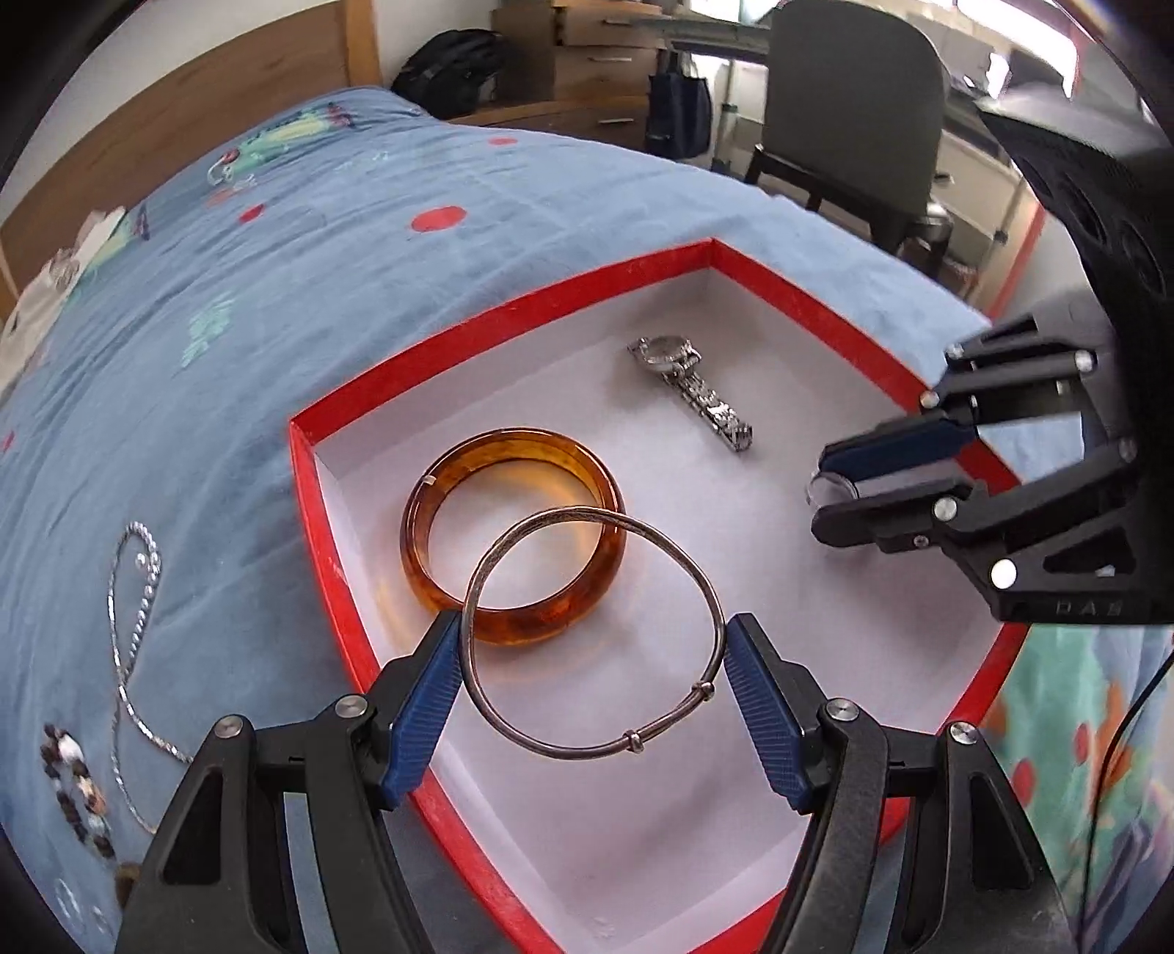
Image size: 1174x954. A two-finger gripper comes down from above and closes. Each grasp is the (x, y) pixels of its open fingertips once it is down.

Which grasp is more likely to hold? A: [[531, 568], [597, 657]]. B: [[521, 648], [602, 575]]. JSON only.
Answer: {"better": "A", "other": "too_narrow"}

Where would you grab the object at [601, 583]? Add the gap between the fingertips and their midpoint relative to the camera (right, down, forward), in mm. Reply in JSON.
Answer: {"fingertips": [[532, 569], [596, 655]], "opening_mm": 33, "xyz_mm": [-10, 32, 130]}

